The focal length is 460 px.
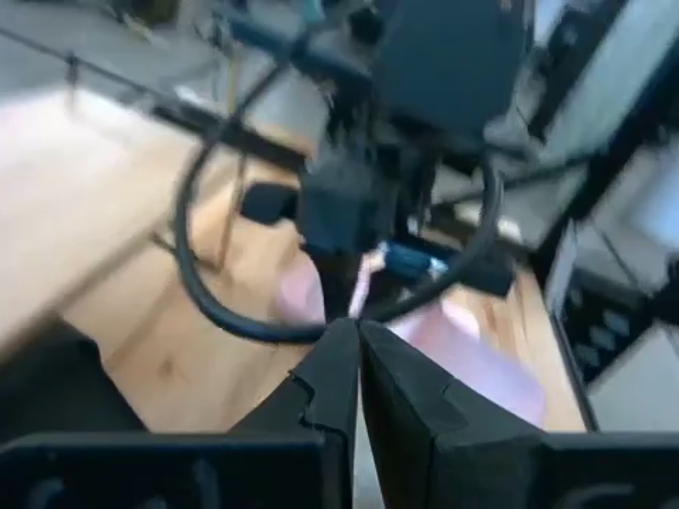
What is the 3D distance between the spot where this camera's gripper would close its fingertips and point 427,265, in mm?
172

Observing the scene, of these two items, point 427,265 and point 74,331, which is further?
point 74,331

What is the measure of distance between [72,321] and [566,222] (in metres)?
0.741

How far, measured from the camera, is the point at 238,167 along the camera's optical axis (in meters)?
0.725

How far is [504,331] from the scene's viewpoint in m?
0.635

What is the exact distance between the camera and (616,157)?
0.688 metres

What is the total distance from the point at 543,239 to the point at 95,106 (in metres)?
0.799

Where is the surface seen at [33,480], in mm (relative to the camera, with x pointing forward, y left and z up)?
(34, 24, -18)

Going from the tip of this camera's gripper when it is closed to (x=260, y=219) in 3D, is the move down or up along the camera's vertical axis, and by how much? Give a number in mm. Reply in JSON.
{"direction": "up", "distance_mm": 43}

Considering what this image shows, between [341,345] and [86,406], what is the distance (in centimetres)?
31.7

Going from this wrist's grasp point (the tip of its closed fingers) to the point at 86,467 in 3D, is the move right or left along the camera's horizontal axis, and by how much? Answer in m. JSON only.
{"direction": "left", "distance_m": 0.024}

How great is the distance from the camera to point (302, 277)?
0.520 meters

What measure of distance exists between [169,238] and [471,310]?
0.417 meters

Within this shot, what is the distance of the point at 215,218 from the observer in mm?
597

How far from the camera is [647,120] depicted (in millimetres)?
645

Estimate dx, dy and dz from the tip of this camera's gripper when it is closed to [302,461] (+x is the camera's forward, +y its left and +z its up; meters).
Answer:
(-0.075, 0.007, 0.004)

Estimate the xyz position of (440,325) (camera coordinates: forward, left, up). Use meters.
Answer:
(0.438, -0.095, -0.068)

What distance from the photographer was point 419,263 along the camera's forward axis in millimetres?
275

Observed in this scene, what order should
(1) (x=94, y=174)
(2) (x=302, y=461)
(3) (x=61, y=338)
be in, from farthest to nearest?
1. (1) (x=94, y=174)
2. (3) (x=61, y=338)
3. (2) (x=302, y=461)

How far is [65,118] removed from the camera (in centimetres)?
67.0

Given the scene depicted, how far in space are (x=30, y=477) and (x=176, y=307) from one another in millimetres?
446

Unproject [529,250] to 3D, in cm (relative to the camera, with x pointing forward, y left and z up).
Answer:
(86.0, -34.9, 0.6)

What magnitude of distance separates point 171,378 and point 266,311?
0.432 ft

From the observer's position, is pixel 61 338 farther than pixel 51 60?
No

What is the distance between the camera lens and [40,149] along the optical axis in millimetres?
585

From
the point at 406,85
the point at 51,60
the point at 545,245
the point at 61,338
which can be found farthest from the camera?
the point at 51,60
